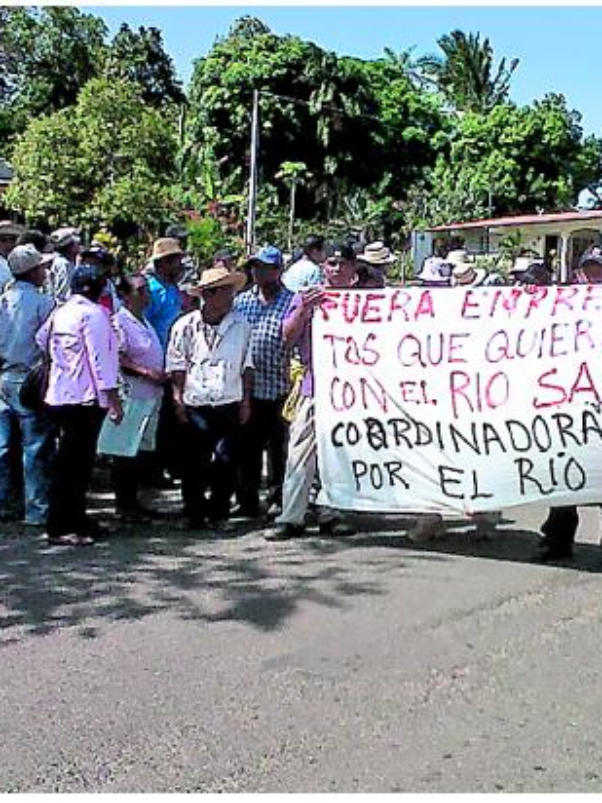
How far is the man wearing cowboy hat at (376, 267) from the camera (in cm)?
846.9
